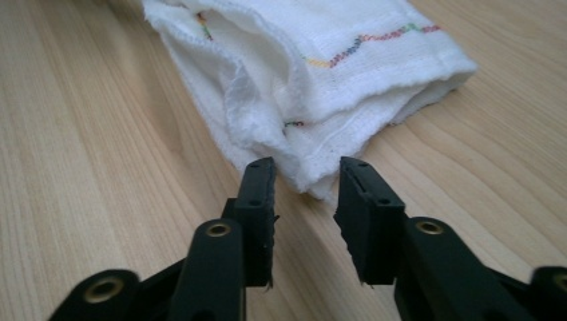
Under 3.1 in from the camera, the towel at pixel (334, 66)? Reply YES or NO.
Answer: NO
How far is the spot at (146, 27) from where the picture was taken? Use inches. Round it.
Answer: Somewhere near 7 in.
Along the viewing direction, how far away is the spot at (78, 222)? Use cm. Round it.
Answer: It's about 12 cm away.
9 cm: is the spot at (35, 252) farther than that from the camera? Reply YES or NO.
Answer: YES
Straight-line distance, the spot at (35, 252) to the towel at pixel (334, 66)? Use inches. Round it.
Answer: 6 in or so.
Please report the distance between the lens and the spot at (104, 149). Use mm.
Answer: That's 142 mm.
